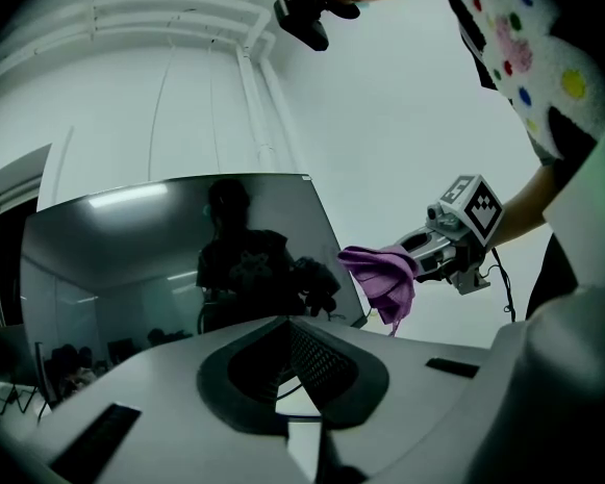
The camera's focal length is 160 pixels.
**Question:** Check the photo: how much farther is the spot at x=362, y=115 than the spot at x=406, y=237?
(a) 45.6 centimeters
(b) 90.4 centimeters
(c) 355.0 centimeters
(d) 179.2 centimeters
**Answer:** a

**Question:** Depth order question: does the spot at x=413, y=160 come after the spot at x=333, y=131 going away from the camera?
(a) Yes
(b) No
**Answer:** b

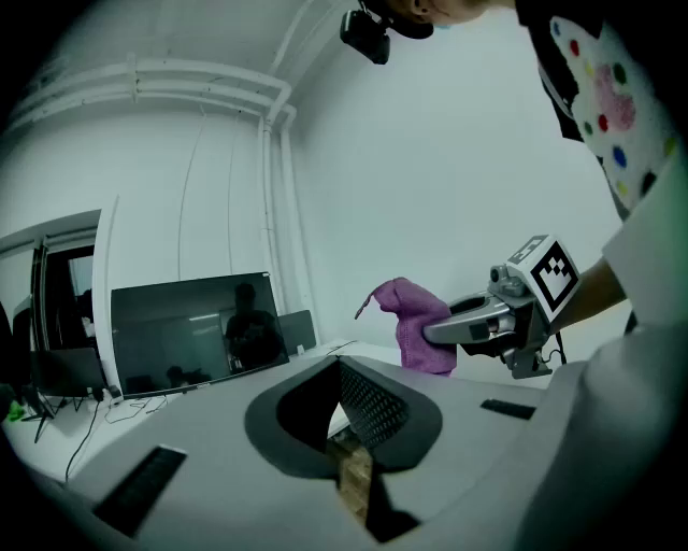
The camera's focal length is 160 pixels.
**Question:** Check the photo: how much farther is the spot at x=300, y=301 than the spot at x=226, y=335?
(a) 31.4 centimeters
(b) 9.1 centimeters
(c) 58.6 centimeters
(d) 16.9 centimeters
**Answer:** c

**Question:** Depth order question: does the spot at x=228, y=198 come after the spot at x=307, y=212 going away from the camera?
(a) No
(b) Yes
**Answer:** a

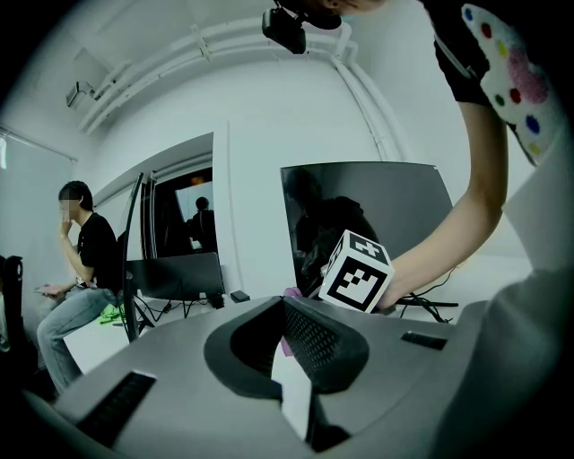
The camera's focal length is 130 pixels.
**Question:** Check the photo: how much farther is the spot at x=296, y=229 than the spot at x=333, y=272?
(a) 17.4 centimeters
(b) 8.9 centimeters
**Answer:** a

**Question:** Depth order question: does the spot at x=219, y=138 come after the spot at x=324, y=197 going away from the camera?
(a) No
(b) Yes
**Answer:** b

